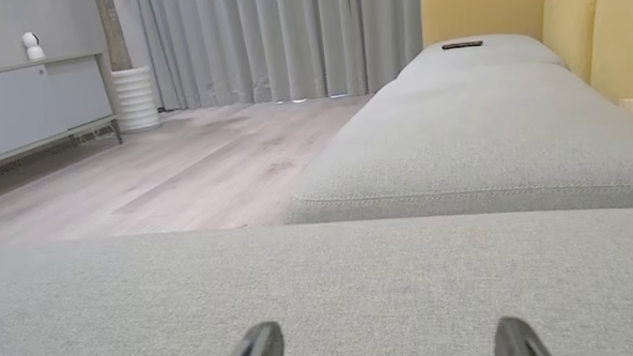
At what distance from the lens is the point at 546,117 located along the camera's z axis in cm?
84.8

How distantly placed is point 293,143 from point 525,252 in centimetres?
239.7

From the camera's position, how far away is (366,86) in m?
4.064

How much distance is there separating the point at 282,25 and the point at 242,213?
8.402 feet

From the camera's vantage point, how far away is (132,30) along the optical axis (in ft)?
13.895

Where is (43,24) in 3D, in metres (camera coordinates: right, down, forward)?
(-1.554, -0.854, 3.451)

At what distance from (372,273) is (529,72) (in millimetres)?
1137

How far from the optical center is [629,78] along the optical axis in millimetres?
1094

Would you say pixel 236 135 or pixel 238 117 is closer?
pixel 236 135

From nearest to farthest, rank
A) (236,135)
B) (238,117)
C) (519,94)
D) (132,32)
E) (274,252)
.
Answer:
(274,252) < (519,94) < (236,135) < (238,117) < (132,32)

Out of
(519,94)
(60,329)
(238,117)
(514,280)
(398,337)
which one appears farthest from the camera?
(238,117)

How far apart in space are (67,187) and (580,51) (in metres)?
2.145

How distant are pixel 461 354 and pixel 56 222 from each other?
2033 millimetres

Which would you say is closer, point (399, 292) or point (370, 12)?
point (399, 292)

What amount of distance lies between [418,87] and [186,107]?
11.292 ft

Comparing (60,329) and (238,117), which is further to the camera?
(238,117)

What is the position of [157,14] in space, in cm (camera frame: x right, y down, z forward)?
(-114.2, -116.0, 434.7)

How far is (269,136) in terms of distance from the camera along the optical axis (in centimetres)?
297.2

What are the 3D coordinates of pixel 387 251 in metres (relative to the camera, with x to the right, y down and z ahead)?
(0.054, 0.056, 0.400)

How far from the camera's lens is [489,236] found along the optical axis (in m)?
0.402

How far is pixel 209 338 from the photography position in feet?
1.034

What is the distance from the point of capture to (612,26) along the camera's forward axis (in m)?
1.284

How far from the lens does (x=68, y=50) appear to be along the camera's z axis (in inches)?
143.04
